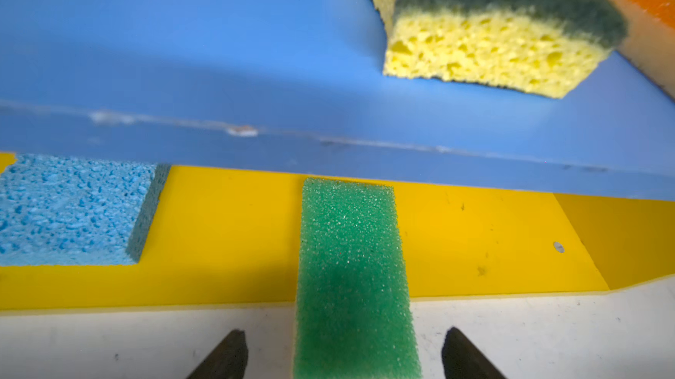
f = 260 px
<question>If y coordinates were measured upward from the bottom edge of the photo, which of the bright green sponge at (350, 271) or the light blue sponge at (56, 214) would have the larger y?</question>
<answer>the light blue sponge</answer>
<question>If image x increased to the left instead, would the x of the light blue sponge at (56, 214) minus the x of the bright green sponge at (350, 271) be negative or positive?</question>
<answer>positive</answer>
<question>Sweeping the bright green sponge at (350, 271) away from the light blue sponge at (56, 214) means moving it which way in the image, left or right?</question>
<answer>right</answer>
